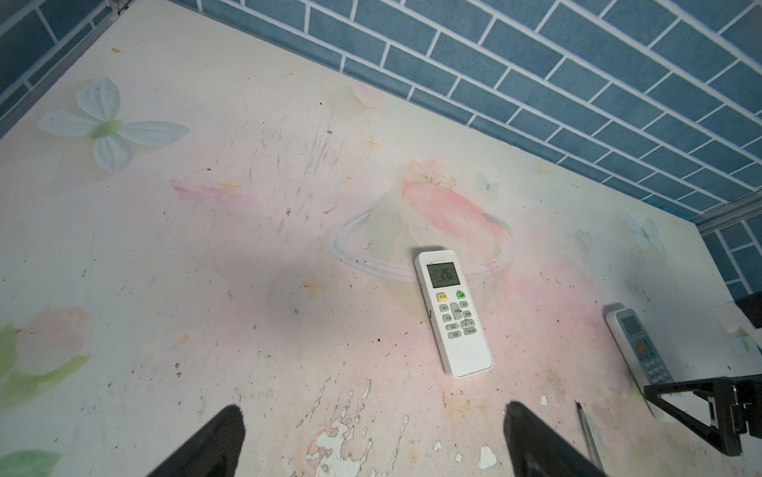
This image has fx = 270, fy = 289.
would 40 centimetres of forward travel leave the gripper short of the white remote control near <454, 314>
Yes or no? -> no
I need to line up with the white remote control near <454, 314>. How far sideways, in centimeters? -> right: 9.5
